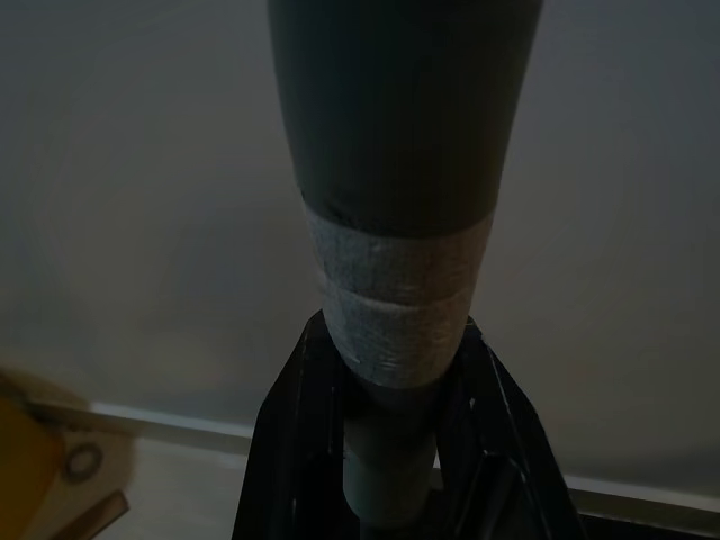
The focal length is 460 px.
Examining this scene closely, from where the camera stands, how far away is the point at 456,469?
0.072 metres

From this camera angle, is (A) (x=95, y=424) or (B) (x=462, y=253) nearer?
(B) (x=462, y=253)

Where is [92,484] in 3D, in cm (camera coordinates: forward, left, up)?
(82.3, 48.8, -38.9)

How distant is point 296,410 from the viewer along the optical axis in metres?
0.066

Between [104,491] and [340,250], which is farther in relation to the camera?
[104,491]

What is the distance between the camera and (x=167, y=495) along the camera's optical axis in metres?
0.813

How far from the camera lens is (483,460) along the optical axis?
65mm

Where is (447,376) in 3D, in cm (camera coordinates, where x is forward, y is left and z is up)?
(7.7, -1.4, -1.8)

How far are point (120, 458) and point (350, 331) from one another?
94.8cm

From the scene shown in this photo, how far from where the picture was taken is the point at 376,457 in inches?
3.48

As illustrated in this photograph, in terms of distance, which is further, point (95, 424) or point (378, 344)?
point (95, 424)

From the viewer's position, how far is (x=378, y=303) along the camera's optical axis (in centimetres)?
6.0

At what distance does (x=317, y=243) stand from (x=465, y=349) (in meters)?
0.034

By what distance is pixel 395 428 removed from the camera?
0.080m

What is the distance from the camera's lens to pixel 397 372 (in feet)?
0.228

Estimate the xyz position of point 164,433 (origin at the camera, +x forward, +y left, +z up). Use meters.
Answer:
(0.811, 0.353, -0.293)

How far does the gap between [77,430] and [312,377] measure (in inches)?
38.47

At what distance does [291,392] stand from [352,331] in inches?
0.53

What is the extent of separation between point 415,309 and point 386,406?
0.077ft

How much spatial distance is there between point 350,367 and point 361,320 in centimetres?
1.3

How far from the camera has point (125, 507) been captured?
809 millimetres
